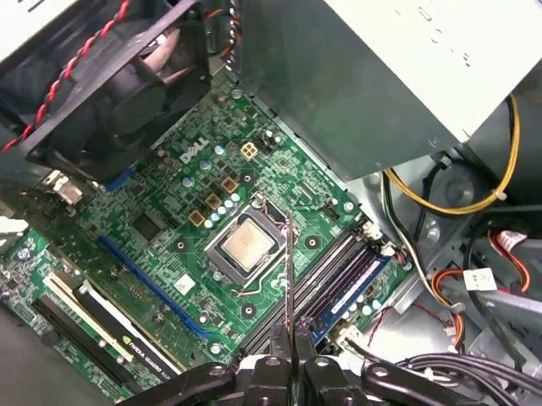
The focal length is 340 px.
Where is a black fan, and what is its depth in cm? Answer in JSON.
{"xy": [144, 74], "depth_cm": 15.8}
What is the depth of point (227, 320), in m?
0.266
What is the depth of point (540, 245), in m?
0.223
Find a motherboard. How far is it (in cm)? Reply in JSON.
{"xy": [163, 266], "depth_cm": 26.3}
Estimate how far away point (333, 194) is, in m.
0.282
